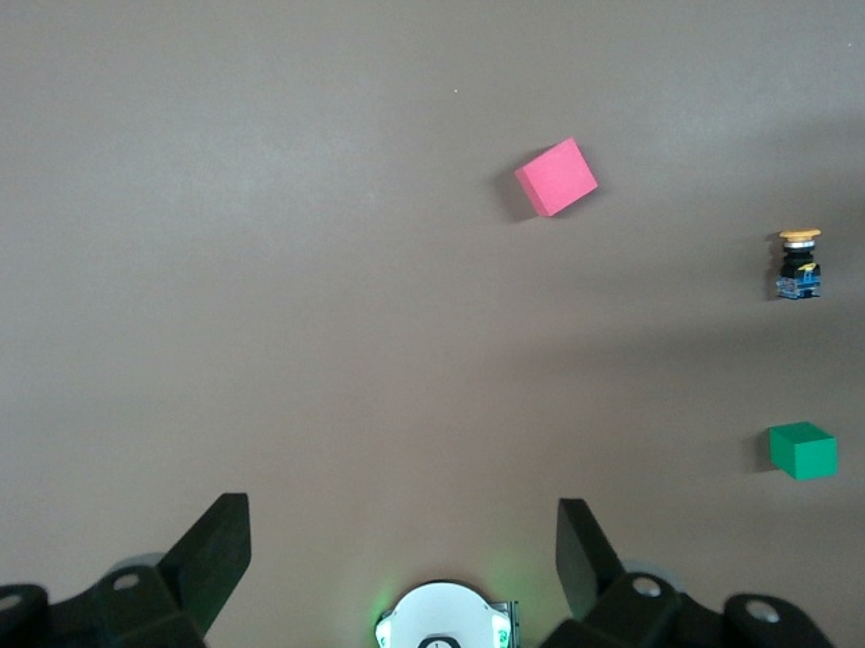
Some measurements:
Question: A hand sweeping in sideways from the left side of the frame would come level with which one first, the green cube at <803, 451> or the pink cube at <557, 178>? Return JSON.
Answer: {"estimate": "the pink cube"}

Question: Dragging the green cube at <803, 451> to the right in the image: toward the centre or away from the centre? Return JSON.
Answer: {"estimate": "away from the centre"}

